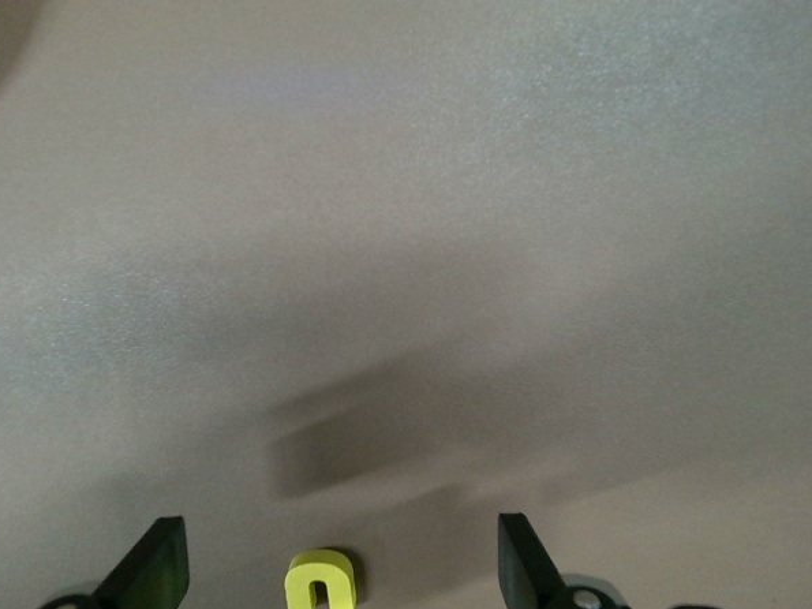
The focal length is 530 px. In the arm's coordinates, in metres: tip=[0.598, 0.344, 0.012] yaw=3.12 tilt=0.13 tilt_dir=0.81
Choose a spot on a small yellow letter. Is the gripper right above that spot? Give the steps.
Small yellow letter: at (299, 590)
Spot straight below the gripper: (349, 498)
Offset right in the picture ≈ -0.017 m
Offset up in the picture ≈ -0.031 m
Picture right, in the arm's axes = (cos(yaw), sin(yaw)) = (cos(3.12), sin(3.12)) = (-1.000, 0.022)
Picture up, in the arm's axes = (-sin(yaw), cos(yaw)) = (-0.022, -1.000)
Move = offset right · picture right + offset up · picture up = -0.017 · (-1.000, 0.022) + (-0.031) · (-0.022, -1.000) = (0.018, 0.031) m
Target = tip + move = (0.598, 0.344) + (0.018, 0.031) = (0.616, 0.375) m
Length of the move = √(0.018² + 0.031²) = 0.036 m
Lined up (within 0.02 m)? 0.036 ≥ 0.02, so no
